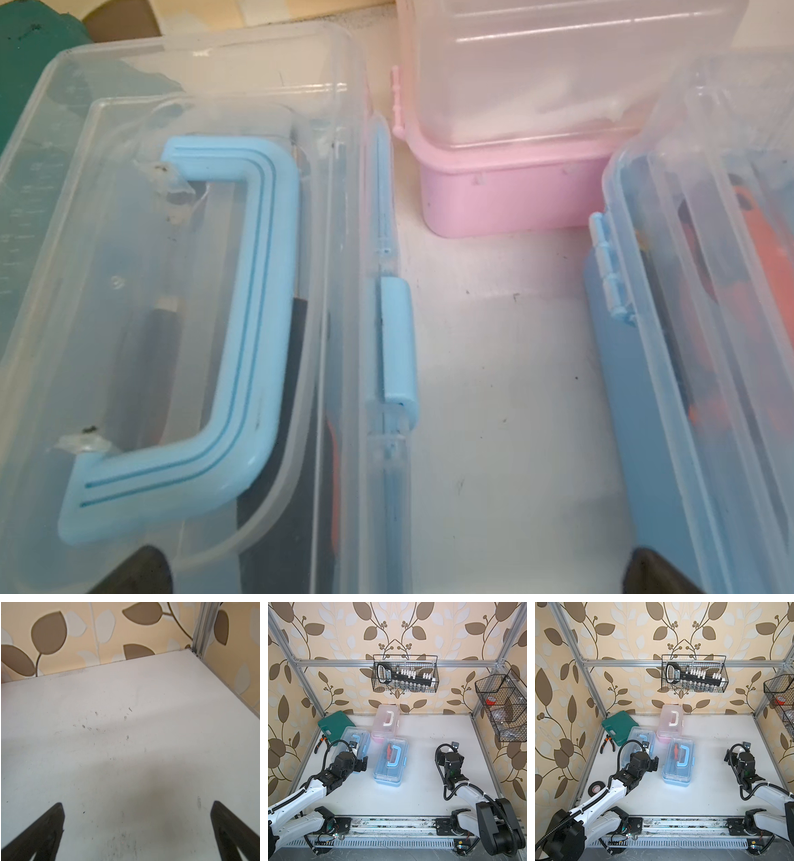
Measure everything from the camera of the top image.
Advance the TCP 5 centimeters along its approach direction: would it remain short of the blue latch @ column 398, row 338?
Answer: Yes
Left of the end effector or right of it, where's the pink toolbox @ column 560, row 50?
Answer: That's right.
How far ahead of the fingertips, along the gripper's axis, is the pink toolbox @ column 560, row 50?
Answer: Approx. 6.2 inches.
